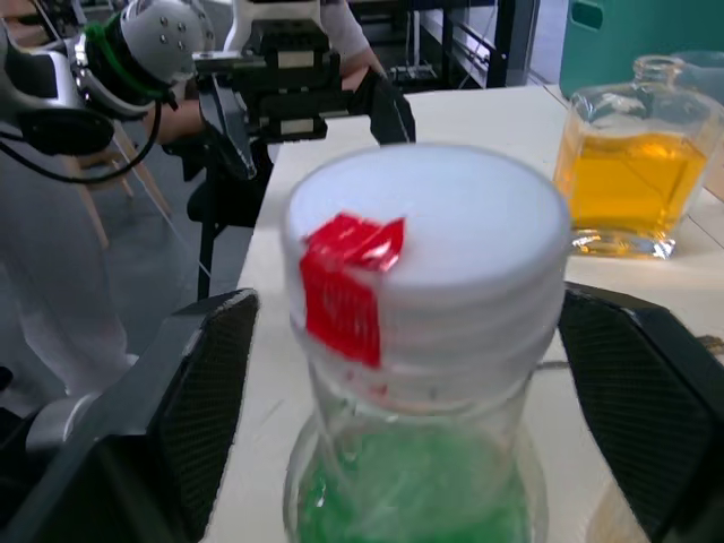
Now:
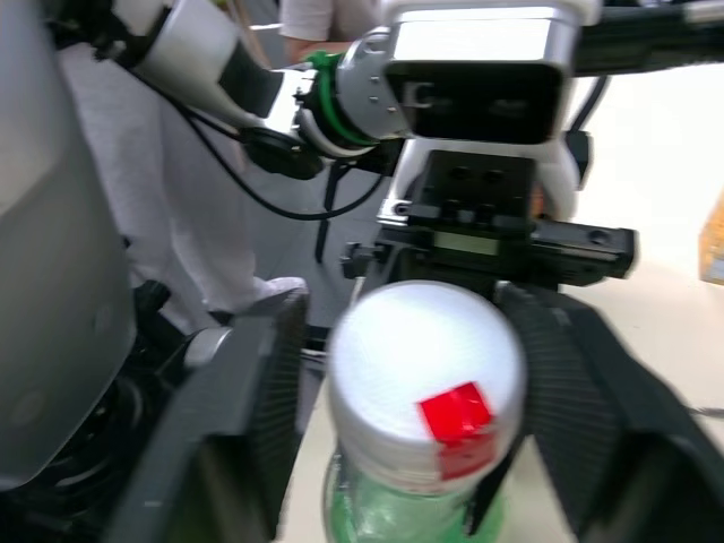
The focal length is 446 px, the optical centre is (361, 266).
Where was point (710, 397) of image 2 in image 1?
hidden
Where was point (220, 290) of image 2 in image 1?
[86, 375]
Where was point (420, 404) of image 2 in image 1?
moved
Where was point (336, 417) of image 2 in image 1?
moved
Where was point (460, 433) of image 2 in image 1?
moved
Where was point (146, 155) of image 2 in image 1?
out of view
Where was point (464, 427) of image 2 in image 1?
moved
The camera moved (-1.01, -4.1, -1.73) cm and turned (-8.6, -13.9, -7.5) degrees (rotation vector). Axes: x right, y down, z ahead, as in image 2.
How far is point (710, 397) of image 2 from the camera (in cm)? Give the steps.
Match in image 1: hidden, so can't triangulate
Depth ≈ 25.3 cm
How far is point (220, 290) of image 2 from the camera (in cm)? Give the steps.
Match in image 1: (86, 375)
Lens distortion: small
Without the rotation = (86, 375) rotated by (8.6, 13.9, 7.5) degrees = (216, 273)
Shift in y = 273 - 290 = -17 px
Pixels from centre = 273 - 266 = 7 px
Depth = (focal length × move down - pixels from centre × move ahead) / shift = (446 × (-4.1) - 7 × (-1.73)) / (-17) = (-1828.6 - (-12.11)) / (-17) = -1816.49 / (-17) = 106.9 cm
